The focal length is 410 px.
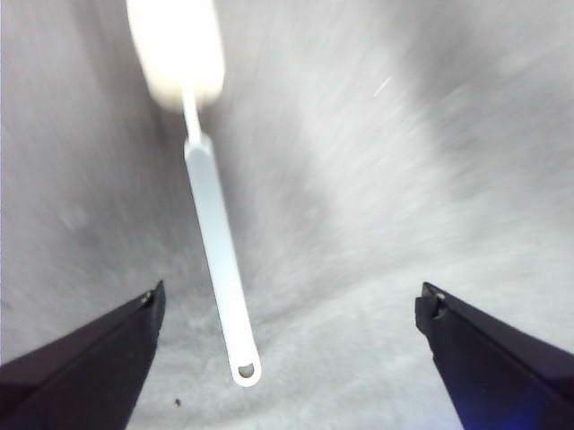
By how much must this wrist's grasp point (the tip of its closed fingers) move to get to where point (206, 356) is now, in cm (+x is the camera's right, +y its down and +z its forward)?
(-5.8, 6.7, 13.9)

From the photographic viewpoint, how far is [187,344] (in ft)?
0.890

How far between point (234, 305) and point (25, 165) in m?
0.170

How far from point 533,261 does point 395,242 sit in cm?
12.6

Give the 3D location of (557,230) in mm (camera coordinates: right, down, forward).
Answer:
(231, 13, 359)

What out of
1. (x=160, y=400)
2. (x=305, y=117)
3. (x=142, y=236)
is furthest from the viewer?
(x=305, y=117)

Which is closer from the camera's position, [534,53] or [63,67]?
[63,67]

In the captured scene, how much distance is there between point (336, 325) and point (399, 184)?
0.409ft

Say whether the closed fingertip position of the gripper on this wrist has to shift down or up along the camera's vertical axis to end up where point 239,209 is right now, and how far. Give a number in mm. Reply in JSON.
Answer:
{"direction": "up", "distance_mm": 32}

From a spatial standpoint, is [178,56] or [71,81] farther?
[71,81]

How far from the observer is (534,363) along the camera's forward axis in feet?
0.272

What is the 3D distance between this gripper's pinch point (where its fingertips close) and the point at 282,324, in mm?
163

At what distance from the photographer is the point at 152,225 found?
0.935ft

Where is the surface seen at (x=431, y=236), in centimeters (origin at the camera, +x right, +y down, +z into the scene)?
(11.1, 1.7, 32.9)

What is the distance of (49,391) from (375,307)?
254 mm

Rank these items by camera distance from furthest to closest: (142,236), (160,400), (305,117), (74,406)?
1. (305,117)
2. (142,236)
3. (160,400)
4. (74,406)

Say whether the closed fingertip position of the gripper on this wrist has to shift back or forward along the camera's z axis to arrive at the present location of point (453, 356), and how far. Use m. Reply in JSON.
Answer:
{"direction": "back", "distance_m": 0.021}

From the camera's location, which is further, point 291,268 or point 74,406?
point 291,268

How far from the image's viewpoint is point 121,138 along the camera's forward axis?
0.294 metres

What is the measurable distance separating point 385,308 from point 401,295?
1.7 cm

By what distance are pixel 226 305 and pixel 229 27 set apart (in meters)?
0.222

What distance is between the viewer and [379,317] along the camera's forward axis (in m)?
0.305

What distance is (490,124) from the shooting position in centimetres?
36.6

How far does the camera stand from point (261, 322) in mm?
284

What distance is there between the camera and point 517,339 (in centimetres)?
9.4

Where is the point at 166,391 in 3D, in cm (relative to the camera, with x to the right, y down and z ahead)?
(-8.2, 11.3, 26.2)

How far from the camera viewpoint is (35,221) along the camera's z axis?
269mm
